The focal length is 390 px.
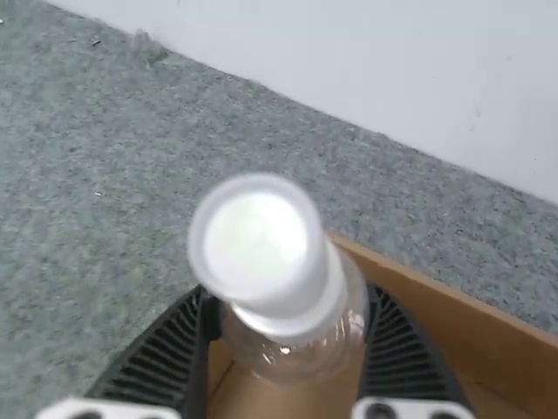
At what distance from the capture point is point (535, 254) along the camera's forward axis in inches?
8.90

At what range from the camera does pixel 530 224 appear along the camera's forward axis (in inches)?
9.44

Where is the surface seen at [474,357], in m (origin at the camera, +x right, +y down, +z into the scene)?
(0.078, 0.062, 0.165)

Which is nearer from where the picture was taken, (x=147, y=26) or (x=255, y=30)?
(x=255, y=30)

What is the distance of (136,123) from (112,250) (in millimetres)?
106

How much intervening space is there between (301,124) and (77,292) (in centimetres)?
17.9

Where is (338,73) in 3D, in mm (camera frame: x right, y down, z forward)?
(35, -93, 270)

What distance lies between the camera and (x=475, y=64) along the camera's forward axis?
221mm

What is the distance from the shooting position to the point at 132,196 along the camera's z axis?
0.238 meters

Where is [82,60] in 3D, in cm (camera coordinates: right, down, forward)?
(-16.8, -12.2, 32.2)

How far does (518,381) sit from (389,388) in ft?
0.359

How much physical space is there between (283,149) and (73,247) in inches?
5.53

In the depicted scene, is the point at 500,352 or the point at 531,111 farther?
the point at 531,111

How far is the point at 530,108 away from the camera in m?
0.222

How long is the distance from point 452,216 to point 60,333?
0.222m

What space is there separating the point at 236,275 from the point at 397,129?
0.232m

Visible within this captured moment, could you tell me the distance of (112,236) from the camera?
0.220 meters

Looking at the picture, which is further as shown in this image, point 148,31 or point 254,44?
point 148,31

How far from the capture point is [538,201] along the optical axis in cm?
25.2

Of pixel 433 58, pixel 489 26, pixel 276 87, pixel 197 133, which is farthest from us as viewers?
pixel 276 87

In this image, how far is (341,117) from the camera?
292 millimetres

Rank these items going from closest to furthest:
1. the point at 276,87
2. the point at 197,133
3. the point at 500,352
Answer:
the point at 500,352 → the point at 197,133 → the point at 276,87

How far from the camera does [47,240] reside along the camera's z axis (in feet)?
0.712
